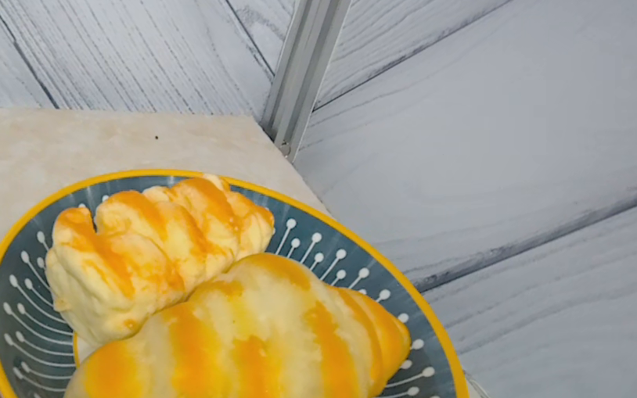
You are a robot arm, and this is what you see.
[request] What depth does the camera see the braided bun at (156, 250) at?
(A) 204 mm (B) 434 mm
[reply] A
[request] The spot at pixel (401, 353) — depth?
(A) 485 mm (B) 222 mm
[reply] B
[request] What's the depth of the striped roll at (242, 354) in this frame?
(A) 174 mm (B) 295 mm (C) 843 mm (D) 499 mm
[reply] A
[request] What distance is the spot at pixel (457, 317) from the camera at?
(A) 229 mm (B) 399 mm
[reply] B
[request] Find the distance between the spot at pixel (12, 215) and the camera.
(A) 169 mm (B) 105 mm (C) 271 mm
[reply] C
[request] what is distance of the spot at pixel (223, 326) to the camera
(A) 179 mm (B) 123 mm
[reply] A
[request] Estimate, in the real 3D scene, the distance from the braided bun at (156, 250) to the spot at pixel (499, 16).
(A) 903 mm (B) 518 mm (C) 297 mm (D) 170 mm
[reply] C
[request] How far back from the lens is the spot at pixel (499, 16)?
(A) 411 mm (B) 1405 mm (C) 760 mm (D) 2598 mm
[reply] A
